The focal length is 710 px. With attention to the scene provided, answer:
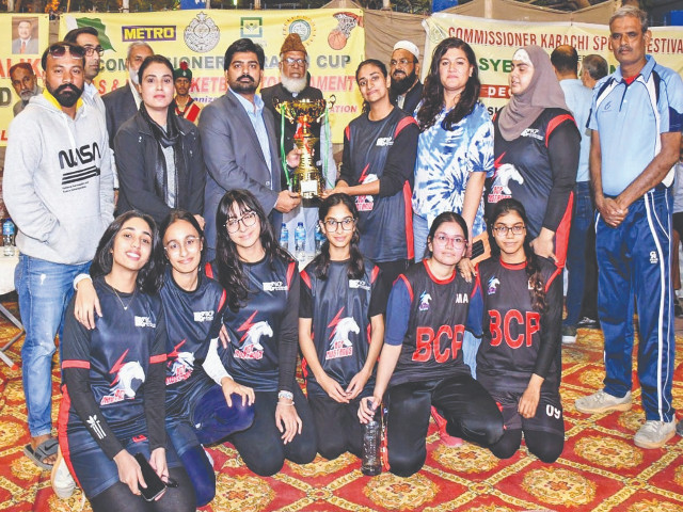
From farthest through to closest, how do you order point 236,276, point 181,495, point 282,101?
point 282,101 > point 236,276 > point 181,495

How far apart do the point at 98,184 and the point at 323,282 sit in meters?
1.25

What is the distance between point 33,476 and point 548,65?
3340 millimetres

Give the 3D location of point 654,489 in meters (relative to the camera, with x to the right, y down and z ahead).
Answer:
(1.43, 1.06, 3.25)

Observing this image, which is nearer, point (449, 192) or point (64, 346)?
point (64, 346)

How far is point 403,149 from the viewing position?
154 inches

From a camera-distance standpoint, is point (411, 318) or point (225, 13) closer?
point (411, 318)

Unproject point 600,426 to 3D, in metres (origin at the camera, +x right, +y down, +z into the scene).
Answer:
(1.45, 0.95, 3.99)

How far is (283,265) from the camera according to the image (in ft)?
12.0

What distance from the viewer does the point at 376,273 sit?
378 centimetres

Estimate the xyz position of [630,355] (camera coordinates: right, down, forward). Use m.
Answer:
(1.64, 0.57, 4.06)

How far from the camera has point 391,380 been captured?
12.3 ft

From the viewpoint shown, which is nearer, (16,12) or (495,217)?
(495,217)

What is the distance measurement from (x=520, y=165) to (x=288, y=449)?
1.91 meters

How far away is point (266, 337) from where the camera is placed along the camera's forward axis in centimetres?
363

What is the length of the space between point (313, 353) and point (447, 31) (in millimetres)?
5099

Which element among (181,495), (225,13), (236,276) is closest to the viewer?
(181,495)

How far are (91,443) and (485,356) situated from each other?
2.05 meters

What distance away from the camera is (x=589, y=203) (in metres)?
5.60

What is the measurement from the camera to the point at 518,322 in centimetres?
378

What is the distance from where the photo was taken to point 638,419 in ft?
13.3

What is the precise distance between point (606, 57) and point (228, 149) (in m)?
5.91

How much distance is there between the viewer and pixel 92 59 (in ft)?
14.2
